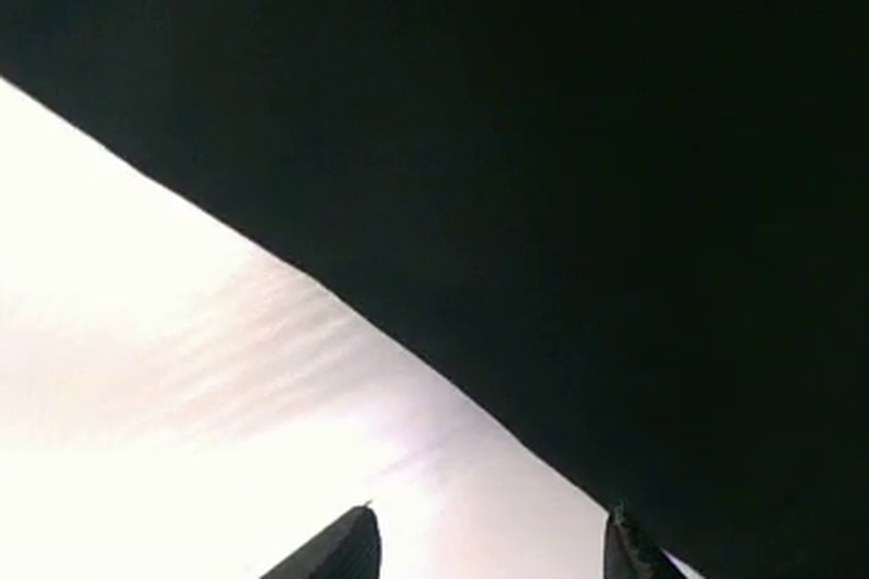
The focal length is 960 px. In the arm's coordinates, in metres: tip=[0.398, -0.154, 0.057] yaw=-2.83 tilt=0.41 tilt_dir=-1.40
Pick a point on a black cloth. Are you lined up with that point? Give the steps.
Black cloth: at (719, 190)
Spot straight below the gripper: (481, 403)
Offset right in the picture ≈ 0.043 m
Offset up in the picture ≈ 0.042 m
Picture right, in the arm's axes = (cos(yaw), sin(yaw)) = (cos(-2.83), sin(-2.83)) = (-0.952, -0.307)
Picture up, in the arm's axes = (-sin(yaw), cos(yaw)) = (0.307, -0.952)
Move = offset right × picture right + offset up × picture up = 0.043 × (-0.952, -0.307) + 0.042 × (0.307, -0.952) = (-0.028, -0.053) m
Target = tip + move = (0.398, -0.154) + (-0.028, -0.053) = (0.370, -0.207) m
Length of the move = √((-0.028)² + (-0.053)²) = 0.060 m
Lined up (within 0.02 m)? 0.060 ≥ 0.02, so no
